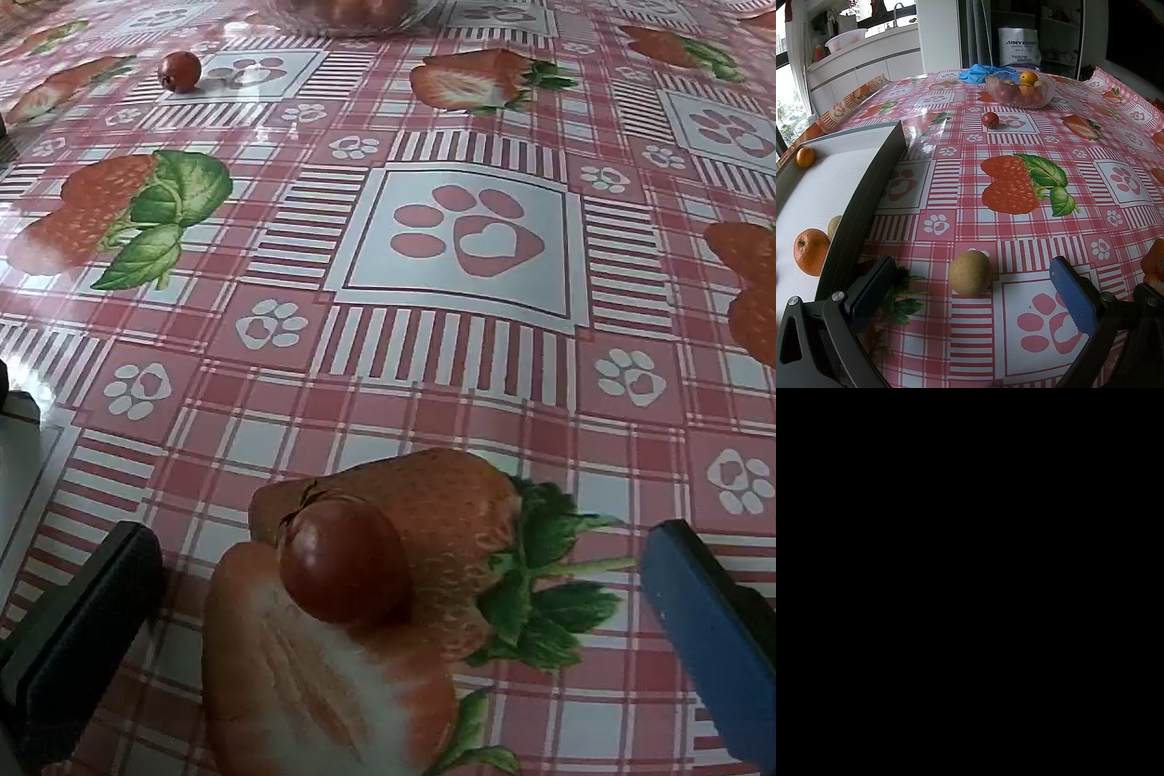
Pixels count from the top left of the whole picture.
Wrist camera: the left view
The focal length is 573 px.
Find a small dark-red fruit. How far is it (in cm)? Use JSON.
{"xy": [344, 561], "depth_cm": 9.4}
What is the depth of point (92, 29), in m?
0.360
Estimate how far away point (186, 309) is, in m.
0.158
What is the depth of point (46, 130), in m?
0.244
